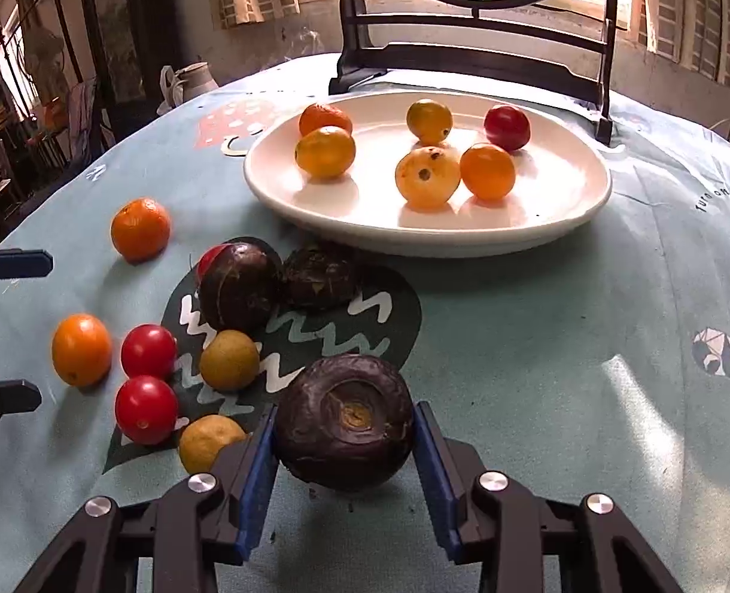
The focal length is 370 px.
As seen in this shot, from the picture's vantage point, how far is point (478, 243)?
0.150 metres

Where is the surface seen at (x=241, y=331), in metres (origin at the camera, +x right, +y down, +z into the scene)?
(-0.058, 0.016, 0.166)

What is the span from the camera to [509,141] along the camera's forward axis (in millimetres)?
261

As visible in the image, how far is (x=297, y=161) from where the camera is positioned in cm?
23.7

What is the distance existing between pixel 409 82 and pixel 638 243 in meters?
0.382

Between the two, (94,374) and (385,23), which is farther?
(385,23)

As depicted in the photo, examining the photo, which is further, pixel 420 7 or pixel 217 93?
pixel 420 7

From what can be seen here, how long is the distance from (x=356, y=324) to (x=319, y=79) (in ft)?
1.581

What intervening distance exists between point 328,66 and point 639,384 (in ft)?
2.138

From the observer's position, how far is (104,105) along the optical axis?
136.5 centimetres

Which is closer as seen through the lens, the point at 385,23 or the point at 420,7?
the point at 385,23

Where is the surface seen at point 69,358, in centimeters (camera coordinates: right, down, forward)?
(-14.9, 2.9, 14.0)

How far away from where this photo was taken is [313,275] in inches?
6.79

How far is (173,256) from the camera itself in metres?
0.227

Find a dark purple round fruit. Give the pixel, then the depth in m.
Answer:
[344, 421], 0.102 m

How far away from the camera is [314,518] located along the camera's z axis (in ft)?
0.372

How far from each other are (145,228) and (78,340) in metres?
0.100

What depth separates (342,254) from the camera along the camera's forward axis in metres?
0.181
